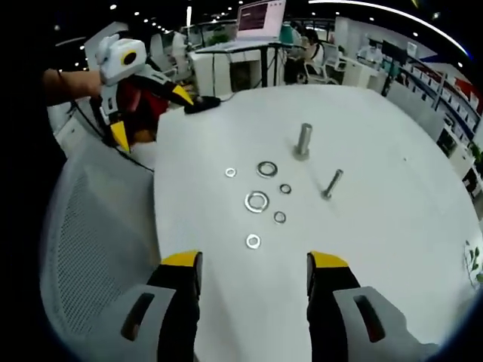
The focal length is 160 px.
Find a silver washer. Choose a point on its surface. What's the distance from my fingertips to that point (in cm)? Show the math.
Where the fingertips would meet: pixel (251, 257), depth ≈ 12.5 cm
Silver washer: pixel (255, 194), depth ≈ 23.3 cm
Ahead = object depth − fingertip depth = 23.3 − 12.5 = 10.8 cm
Right of the fingertips ≈ 0.8 cm
Down from the fingertips ≈ -4.7 cm
Distance = √(ahead² + right² + down²) = √(10.8² + 0.8² + (-4.7)²) = 11.8 cm
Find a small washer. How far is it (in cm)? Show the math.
Position in the image: (266, 164)
Edge pixels: (256, 169), (277, 169)
Apparent span = 277 − 256 = 21 px
Actual span ≈ 3.4 cm
Distance = focal length × actual span / apparent span = 160 × 3.4 / 21 = 25.9 cm
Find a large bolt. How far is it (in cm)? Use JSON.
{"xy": [300, 150], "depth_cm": 26.1}
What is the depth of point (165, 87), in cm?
20.3
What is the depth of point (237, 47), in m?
0.406
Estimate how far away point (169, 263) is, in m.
0.086
